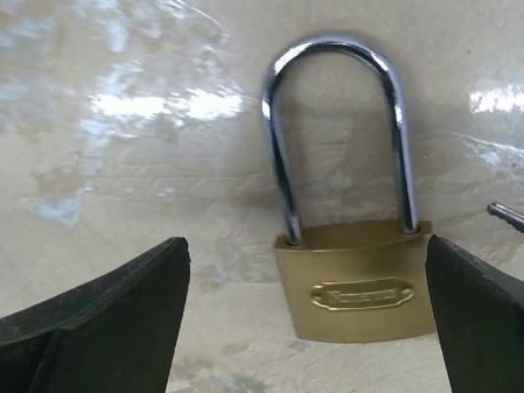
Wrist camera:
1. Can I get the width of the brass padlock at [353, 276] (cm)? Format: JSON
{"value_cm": 4.5}
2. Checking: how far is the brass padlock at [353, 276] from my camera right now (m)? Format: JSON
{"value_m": 0.166}
